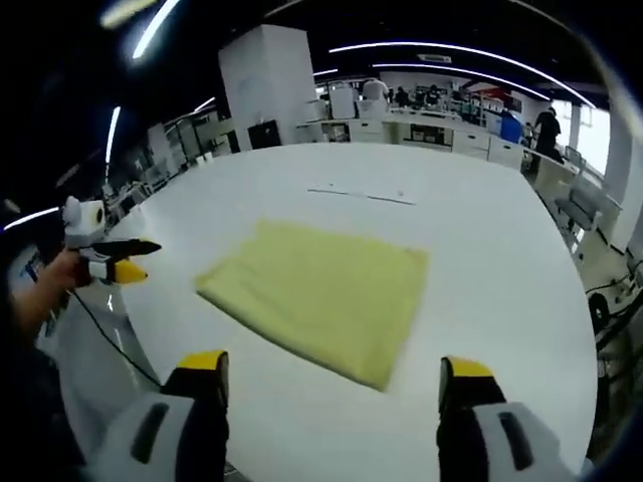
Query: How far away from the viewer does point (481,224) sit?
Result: approx. 0.4 m
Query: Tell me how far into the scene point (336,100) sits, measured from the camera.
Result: approx. 1.9 m
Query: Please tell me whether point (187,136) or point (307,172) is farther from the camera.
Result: point (187,136)
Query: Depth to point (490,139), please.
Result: approx. 1.4 m
